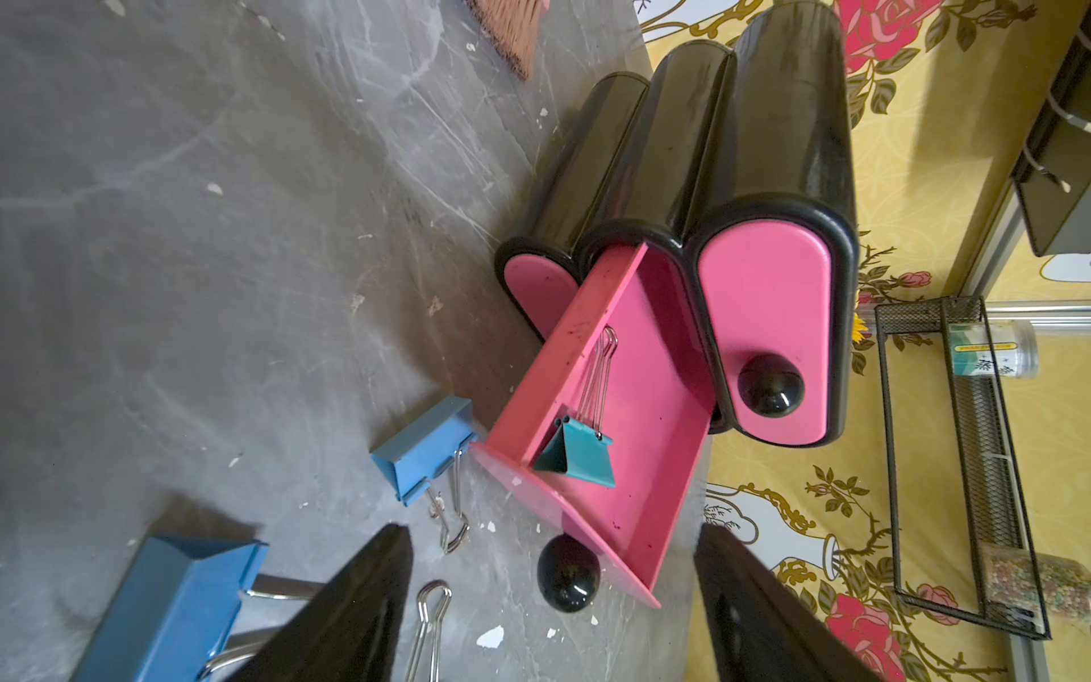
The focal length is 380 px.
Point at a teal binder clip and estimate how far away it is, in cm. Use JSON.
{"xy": [573, 456], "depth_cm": 18.3}
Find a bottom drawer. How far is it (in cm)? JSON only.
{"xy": [661, 399], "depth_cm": 27.5}
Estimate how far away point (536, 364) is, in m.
0.166
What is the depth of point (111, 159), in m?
0.113
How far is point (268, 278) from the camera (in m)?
0.145
